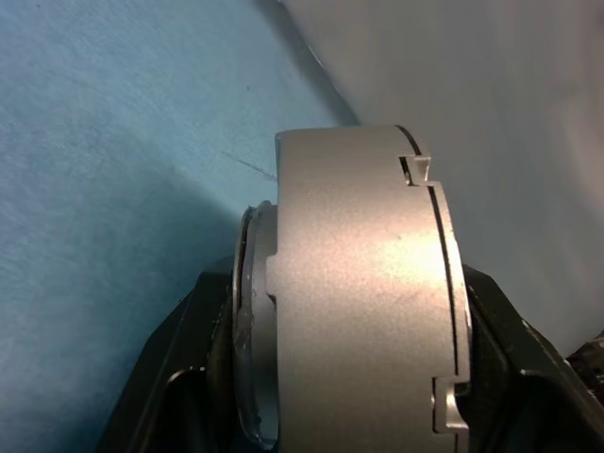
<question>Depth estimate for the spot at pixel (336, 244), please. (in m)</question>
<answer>About 0.066 metres from the camera.</answer>
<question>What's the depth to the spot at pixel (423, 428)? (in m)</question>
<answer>The camera is 0.061 metres from the spot at pixel (423, 428).</answer>
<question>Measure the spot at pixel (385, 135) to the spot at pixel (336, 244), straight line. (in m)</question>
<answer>roughly 0.030 metres</answer>
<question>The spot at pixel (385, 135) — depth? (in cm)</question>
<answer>8.2 centimetres from the camera.</answer>
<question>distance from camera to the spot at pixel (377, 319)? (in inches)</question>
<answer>Looks like 2.5 inches.</answer>
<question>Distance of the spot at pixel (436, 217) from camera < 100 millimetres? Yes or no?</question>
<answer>yes</answer>
